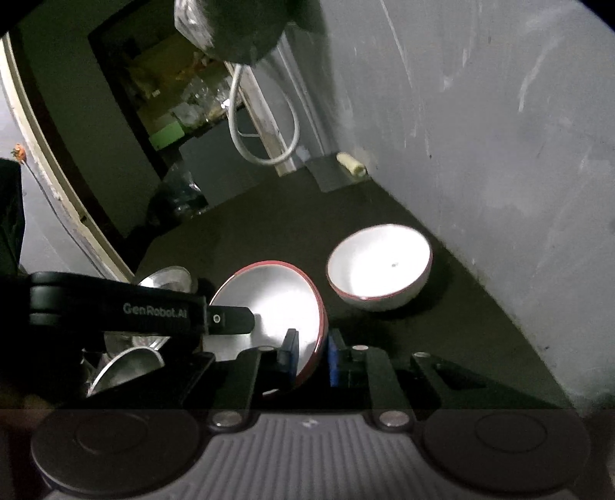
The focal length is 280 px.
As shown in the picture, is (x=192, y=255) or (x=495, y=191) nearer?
(x=495, y=191)

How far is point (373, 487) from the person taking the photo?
35 millimetres

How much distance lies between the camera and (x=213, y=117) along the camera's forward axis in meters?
1.181

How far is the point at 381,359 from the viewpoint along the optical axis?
0.088 meters

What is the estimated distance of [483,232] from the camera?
189 mm

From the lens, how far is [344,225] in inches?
13.76

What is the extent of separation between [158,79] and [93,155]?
71.6 cm

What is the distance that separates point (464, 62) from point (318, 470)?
7.45 inches

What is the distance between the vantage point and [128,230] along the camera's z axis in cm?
163.5

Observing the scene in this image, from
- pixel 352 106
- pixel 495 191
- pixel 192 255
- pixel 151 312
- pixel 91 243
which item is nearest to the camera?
pixel 151 312

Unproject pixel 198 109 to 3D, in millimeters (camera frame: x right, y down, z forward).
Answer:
(-805, -1108, 1679)

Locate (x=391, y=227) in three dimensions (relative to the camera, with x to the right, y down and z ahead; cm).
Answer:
(7.2, -3.5, 25.0)

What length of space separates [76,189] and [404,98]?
1.102 metres

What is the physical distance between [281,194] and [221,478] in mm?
498

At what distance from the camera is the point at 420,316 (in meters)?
0.212

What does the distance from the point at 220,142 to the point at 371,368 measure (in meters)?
1.217

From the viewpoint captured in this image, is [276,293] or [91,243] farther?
[91,243]

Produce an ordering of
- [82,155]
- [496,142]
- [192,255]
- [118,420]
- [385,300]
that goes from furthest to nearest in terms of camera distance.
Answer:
1. [82,155]
2. [192,255]
3. [385,300]
4. [496,142]
5. [118,420]

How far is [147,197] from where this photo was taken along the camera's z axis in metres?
1.784

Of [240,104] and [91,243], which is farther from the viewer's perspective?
[240,104]

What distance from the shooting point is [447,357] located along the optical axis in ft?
0.579

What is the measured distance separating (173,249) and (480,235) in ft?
1.677

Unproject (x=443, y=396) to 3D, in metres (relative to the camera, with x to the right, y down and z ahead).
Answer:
(0.034, 0.033, 0.062)
